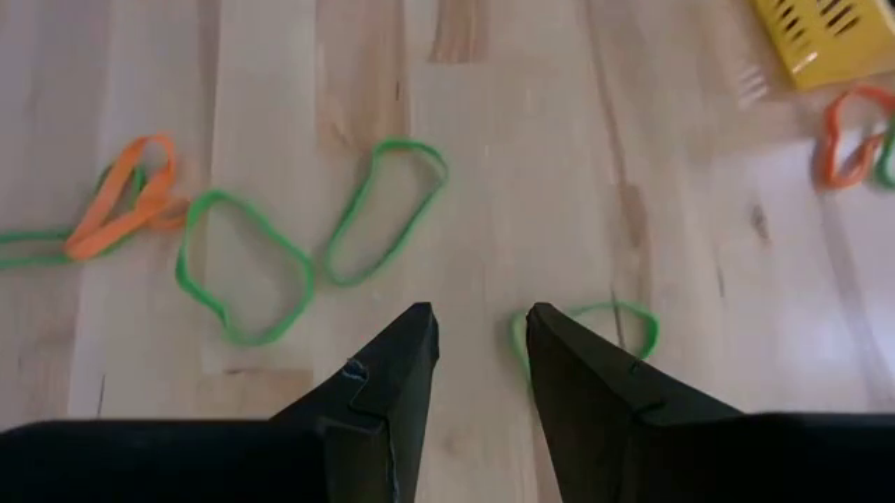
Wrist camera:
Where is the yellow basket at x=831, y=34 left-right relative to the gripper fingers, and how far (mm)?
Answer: 175 millimetres right
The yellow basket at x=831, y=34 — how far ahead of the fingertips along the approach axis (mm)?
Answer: 143 millimetres
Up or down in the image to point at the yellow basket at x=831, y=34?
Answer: Up
